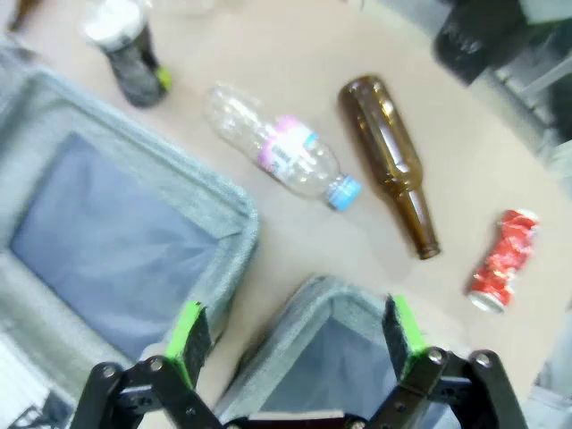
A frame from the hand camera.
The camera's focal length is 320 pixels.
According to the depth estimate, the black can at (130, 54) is 23 centimetres from the camera.
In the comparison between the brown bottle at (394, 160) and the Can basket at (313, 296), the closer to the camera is the Can basket.
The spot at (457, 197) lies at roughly 35 centimetres from the camera.
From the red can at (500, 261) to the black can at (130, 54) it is 44 centimetres.
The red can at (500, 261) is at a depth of 32 centimetres.
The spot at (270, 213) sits 33 centimetres from the camera.
